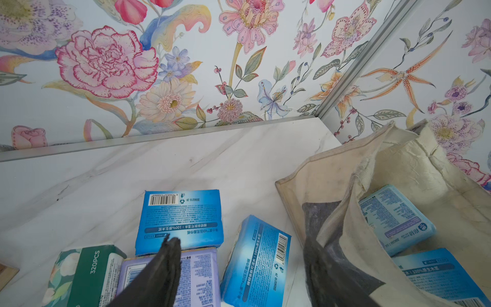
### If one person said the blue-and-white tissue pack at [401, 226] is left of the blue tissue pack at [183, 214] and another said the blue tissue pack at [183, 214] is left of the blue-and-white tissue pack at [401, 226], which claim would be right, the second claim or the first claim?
The second claim

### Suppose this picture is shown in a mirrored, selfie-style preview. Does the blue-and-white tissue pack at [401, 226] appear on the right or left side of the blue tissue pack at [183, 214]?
Left

